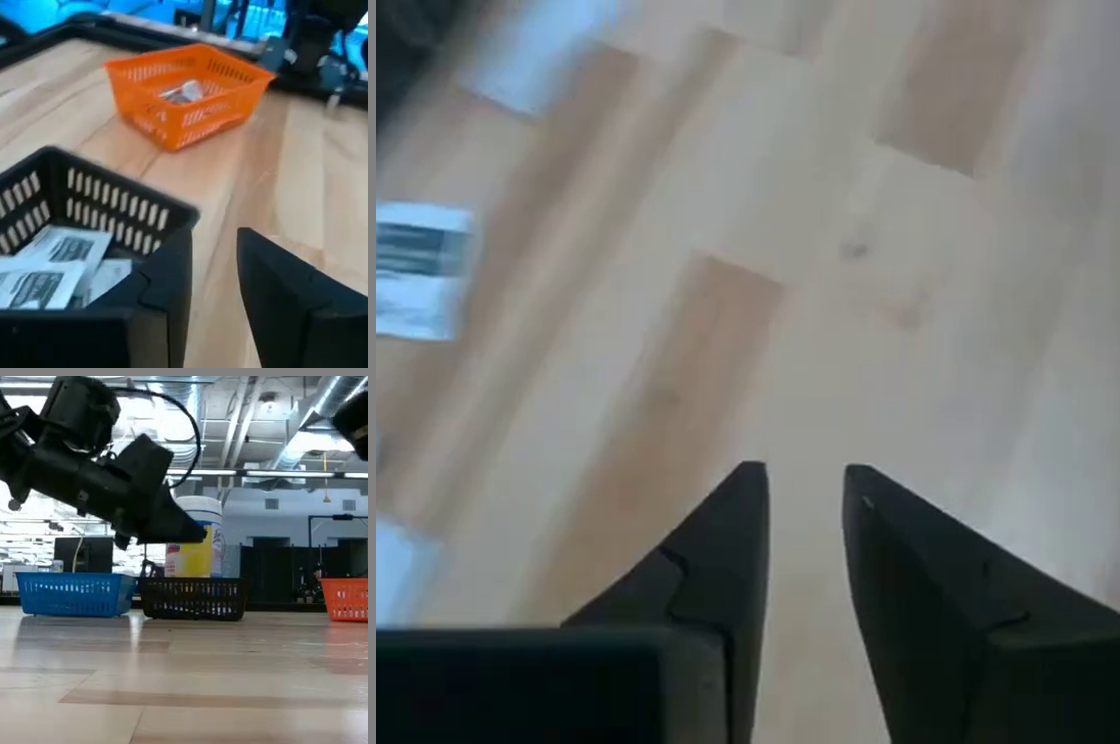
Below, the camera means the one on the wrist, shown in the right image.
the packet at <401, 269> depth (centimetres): 26.2
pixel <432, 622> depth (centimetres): 22.4
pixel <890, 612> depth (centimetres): 8.2
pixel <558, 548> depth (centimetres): 23.0
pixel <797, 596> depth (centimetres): 22.2
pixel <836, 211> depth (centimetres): 26.4
